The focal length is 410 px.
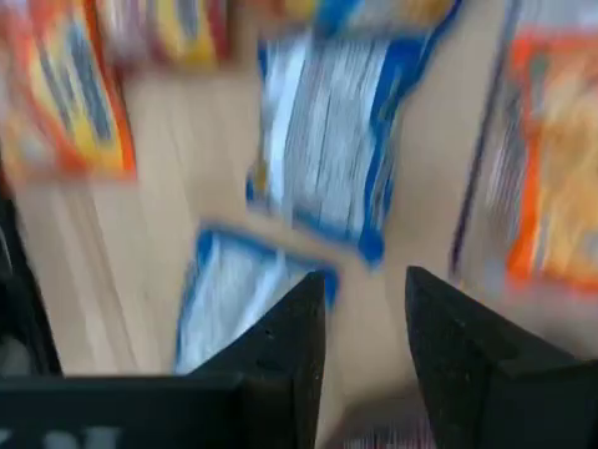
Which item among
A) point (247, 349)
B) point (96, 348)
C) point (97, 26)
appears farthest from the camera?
point (96, 348)

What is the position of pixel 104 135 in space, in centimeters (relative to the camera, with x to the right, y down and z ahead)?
(-15.3, -7.0, 32.9)

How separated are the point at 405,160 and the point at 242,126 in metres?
0.12

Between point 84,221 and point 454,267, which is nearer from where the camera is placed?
point 454,267

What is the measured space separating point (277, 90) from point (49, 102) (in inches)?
7.41

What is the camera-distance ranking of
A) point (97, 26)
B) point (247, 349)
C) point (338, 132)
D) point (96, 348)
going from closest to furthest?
point (247, 349) < point (338, 132) < point (97, 26) < point (96, 348)

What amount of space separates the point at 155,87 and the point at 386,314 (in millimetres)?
250

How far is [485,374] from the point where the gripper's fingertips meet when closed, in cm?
4.9

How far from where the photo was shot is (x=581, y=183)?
0.22 metres

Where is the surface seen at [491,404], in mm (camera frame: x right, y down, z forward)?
(29, 27, 59)

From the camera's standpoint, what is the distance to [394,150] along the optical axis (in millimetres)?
265

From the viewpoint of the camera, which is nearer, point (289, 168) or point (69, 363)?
point (289, 168)

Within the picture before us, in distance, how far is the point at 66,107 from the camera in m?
0.32

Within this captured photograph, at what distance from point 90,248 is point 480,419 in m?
0.37

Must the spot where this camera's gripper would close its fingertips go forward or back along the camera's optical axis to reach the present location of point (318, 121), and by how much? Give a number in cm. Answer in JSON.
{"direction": "forward", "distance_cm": 13.5}

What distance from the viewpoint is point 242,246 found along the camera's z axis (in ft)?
1.02

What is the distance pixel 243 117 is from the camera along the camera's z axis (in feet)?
0.99

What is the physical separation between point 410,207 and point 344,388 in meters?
0.14

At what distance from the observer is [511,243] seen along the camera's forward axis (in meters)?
0.24

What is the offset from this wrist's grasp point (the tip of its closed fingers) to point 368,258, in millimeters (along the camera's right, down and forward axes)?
(26, 3, 143)

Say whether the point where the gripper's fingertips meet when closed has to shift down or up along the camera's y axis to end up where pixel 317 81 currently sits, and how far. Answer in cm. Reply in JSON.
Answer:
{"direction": "up", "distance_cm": 10.7}

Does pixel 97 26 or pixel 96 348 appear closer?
pixel 97 26

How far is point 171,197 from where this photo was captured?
1.088 ft

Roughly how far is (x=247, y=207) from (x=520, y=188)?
188 mm

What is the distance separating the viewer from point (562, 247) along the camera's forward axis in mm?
230

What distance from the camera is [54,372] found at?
399 mm

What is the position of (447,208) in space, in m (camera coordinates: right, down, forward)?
(0.097, -0.010, 0.258)
